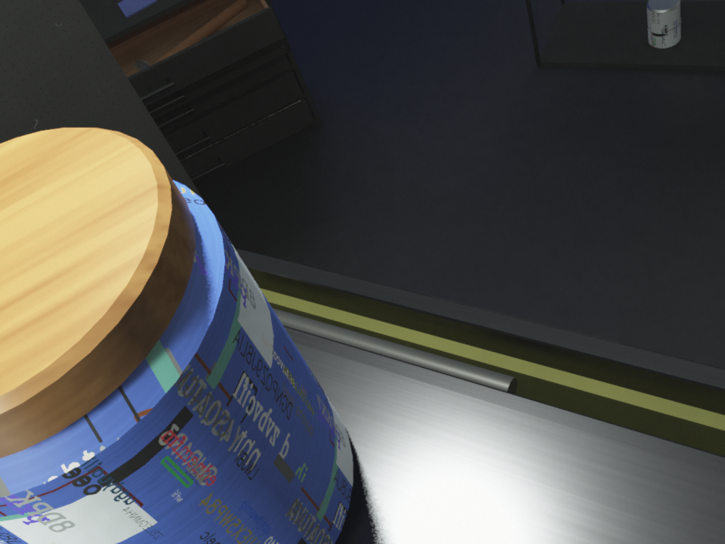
Q: Could you estimate how far the surface at 63,523 is from the camera? Write numbers in words.
A: Seventeen centimetres
Q: Does the surface at 172,232 lie beyond 30 centimetres of the camera? (Y/N)
A: N
Q: distance from the surface at 184,313 to the surface at 63,523? Write numbers in words.
A: Five centimetres
Q: Tell me the distance between the surface at 639,526 and the surface at 300,473. Write numbers in words.
A: Nine centimetres
Q: The surface at 78,100 is how far from the camera? Write numbers in words.
A: Eighty-seven centimetres
Q: Depth to the surface at 184,313, please. Write numbers in words.
A: Seventeen centimetres
Q: Which object has the greater depth, the surface at 300,473 or the surface at 401,140?
A: The surface at 401,140
Q: Measure how far the surface at 172,232 and the surface at 401,140 are from each other. Write numbers in words.
A: One hundred ninety-eight centimetres
